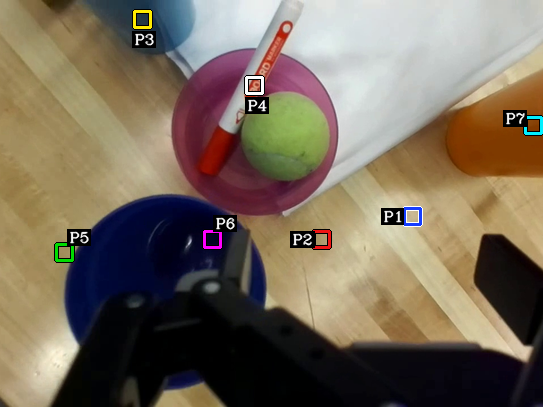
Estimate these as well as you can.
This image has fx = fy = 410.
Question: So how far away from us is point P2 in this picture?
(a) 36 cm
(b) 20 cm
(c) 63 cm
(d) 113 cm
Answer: a

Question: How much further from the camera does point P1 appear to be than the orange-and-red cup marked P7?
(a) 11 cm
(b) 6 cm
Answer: a

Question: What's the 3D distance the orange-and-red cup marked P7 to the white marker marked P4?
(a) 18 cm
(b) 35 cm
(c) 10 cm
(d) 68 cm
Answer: a

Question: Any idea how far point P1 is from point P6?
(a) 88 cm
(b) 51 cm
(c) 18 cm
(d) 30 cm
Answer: c

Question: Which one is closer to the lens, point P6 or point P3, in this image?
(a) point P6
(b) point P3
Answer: b

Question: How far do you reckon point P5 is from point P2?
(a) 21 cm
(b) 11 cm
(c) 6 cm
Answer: a

